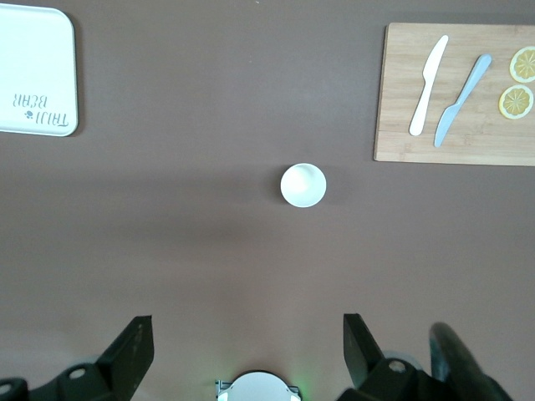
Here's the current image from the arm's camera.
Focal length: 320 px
In the direction the gripper is pointing, how far off is the cup?
around 425 millimeters
What would it take, sideways and vertically, for the arm to point at the cup?
77 millimeters right / 44 millimeters up
